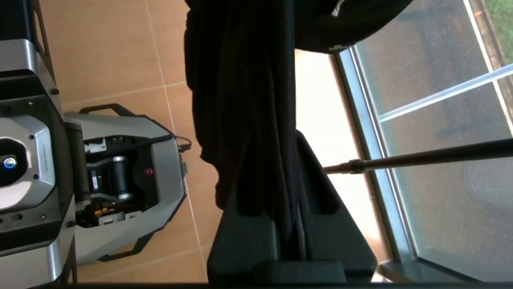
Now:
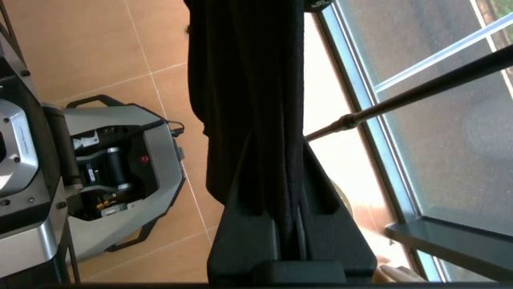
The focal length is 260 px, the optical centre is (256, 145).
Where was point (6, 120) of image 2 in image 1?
[31, 136]
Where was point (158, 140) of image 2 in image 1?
[164, 154]
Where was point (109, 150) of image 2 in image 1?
[115, 159]
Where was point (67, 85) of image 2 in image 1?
[82, 89]
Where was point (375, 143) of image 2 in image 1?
[377, 178]
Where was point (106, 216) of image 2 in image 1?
[103, 224]
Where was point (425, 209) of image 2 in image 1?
[421, 250]
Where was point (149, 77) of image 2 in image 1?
[162, 89]
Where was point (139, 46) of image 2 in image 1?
[157, 58]
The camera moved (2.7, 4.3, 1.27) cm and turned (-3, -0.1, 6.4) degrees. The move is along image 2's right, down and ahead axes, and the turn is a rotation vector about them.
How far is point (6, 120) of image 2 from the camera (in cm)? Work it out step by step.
Match in image 1: (31, 136)
Lens distortion: too large to triangulate
Estimated depth ~ 38.6 cm
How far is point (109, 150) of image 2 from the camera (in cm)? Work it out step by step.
Match in image 1: (115, 159)
Lens distortion: small
Corrected for the turn = (115, 159) rotated by (3, 0.1, -6.4) degrees = (118, 161)
Shift in y = 161 - 150 = 11 px
Pixels from centre = 161 - 145 = 16 px
Depth = (focal length * move down - pixels from centre * move ahead) / shift = (260 * 4.3 - 16 * 1.27) / 11 = (1118 - 20.32) / 11 = 1097.68 / 11 = 99.8 cm
